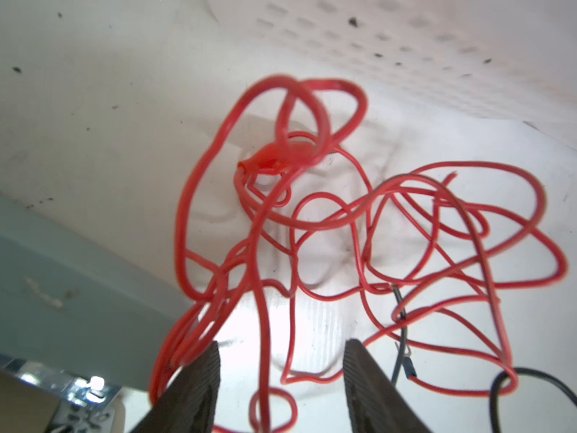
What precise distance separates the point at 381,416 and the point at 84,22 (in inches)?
6.35

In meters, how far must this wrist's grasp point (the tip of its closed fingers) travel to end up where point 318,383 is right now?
0.09

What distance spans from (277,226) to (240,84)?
0.07m

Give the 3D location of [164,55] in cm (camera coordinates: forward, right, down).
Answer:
(10.5, -5.4, -6.6)

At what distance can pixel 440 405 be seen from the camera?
0.701ft

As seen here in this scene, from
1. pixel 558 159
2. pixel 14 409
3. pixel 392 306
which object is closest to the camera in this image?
pixel 14 409

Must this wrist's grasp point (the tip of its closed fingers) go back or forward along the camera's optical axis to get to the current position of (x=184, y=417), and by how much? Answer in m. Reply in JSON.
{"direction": "back", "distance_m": 0.031}

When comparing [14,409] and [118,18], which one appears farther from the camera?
[118,18]

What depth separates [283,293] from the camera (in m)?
0.14

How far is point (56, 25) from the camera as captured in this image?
90mm

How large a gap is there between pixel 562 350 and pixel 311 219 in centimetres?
37.9

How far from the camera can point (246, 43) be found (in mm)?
117

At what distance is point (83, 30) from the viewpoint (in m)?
0.09

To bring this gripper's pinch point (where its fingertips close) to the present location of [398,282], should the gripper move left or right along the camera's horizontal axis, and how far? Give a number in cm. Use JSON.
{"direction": "right", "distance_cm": 7.3}

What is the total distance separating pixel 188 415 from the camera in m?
0.07

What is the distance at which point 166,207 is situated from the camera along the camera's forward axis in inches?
4.40

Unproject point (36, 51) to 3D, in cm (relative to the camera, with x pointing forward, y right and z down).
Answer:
(8.9, -9.5, -5.8)

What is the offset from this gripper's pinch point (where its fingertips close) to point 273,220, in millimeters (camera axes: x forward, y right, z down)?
(28, -5, -49)

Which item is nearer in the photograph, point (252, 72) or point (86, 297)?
point (86, 297)

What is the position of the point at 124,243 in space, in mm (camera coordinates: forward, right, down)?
(107, -74, 11)

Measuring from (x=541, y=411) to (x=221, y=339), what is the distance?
404mm

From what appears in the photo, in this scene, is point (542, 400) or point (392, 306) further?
point (542, 400)

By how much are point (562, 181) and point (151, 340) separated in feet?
1.23

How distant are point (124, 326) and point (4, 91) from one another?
9.2cm

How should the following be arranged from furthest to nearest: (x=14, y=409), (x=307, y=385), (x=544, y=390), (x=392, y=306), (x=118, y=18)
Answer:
(x=544, y=390) → (x=392, y=306) → (x=307, y=385) → (x=118, y=18) → (x=14, y=409)

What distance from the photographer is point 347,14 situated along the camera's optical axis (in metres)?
0.07

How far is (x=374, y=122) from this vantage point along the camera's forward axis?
15.2cm
